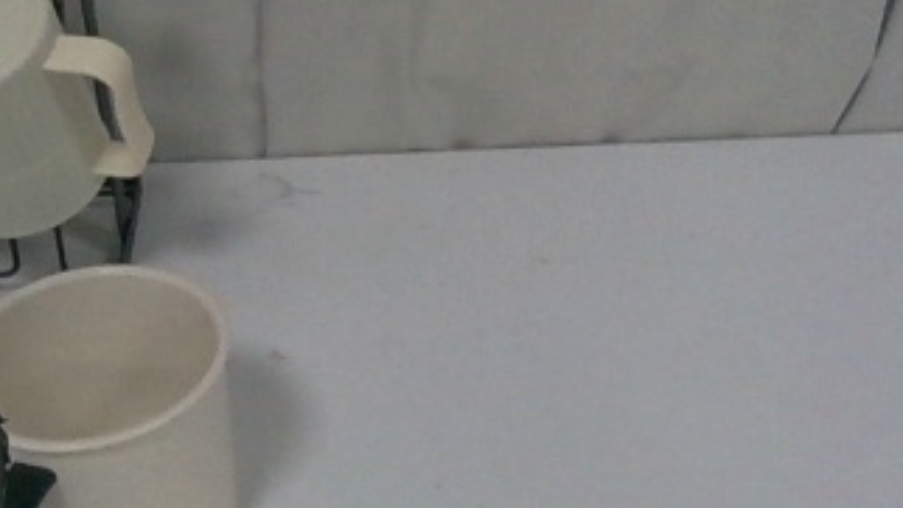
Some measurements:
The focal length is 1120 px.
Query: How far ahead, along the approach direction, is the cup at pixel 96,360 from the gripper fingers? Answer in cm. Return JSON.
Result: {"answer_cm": 26.2}
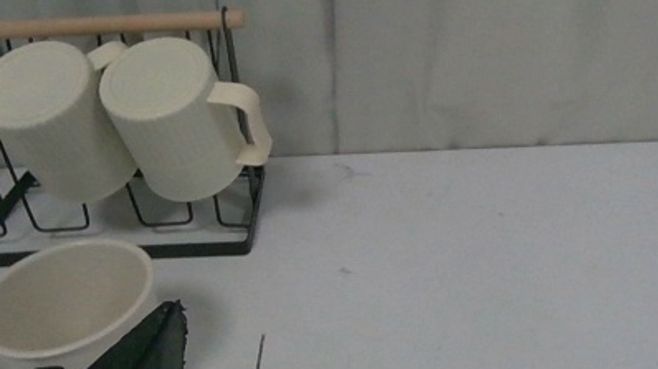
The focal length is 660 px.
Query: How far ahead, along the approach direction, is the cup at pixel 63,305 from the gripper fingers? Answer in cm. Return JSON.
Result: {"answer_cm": 22.9}
